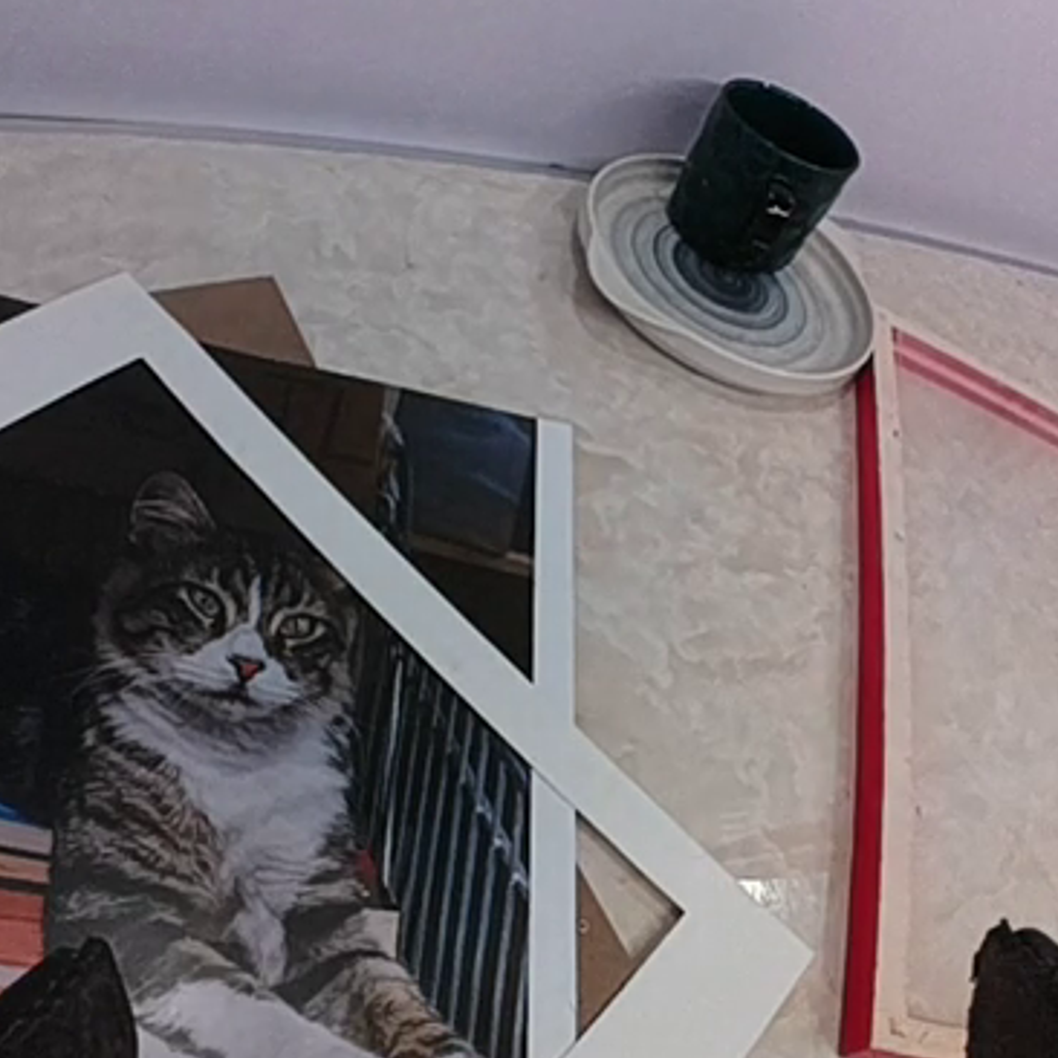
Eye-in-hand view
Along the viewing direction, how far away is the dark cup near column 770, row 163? That's 51 centimetres.
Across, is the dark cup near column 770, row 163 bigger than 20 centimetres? No
